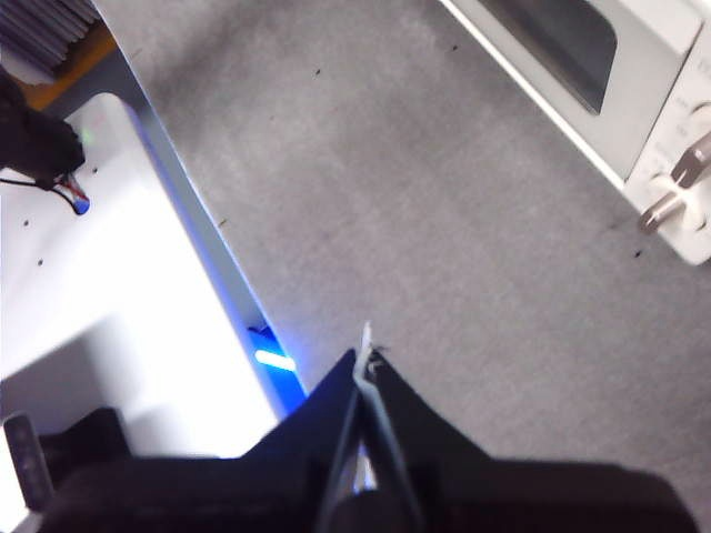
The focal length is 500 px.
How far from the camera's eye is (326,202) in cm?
41.9

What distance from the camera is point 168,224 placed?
1.505ft

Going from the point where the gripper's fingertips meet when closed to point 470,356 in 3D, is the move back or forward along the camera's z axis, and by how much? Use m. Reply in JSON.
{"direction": "forward", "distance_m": 0.227}

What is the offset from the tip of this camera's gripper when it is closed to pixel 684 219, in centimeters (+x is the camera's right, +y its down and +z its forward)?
(17.0, -5.0, 13.4)

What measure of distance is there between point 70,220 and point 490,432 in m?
0.43

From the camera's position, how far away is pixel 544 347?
348 millimetres

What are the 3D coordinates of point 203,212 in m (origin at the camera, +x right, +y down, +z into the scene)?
(-0.147, -0.048, 0.458)

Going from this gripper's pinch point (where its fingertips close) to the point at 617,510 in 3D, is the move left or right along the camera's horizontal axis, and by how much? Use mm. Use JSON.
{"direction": "right", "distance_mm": 27}

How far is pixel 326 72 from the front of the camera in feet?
1.46

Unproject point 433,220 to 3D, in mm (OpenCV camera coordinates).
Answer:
(54, -35, 389)

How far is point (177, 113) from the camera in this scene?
0.48 m

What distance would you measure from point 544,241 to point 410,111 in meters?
0.15

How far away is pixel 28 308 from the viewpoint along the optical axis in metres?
0.49

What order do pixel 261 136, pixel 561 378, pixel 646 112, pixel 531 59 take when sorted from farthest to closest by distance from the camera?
pixel 261 136 → pixel 561 378 → pixel 531 59 → pixel 646 112

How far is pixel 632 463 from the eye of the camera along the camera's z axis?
0.32 metres

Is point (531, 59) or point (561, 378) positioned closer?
point (531, 59)

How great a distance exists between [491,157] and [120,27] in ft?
1.38

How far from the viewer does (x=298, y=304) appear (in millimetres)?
407

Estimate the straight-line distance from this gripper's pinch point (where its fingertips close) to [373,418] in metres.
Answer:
0.03

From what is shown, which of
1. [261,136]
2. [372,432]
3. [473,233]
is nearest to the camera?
[372,432]

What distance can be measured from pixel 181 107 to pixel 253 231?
0.511 ft

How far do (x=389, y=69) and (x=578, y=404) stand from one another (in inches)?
11.82

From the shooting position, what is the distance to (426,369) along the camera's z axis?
36.8 cm

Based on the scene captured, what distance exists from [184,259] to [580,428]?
0.34 m

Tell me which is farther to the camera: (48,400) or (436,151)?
(48,400)

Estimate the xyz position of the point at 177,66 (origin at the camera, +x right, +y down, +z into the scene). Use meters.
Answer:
(-0.185, -0.196, 0.496)

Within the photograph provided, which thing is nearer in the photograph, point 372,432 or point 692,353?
point 372,432
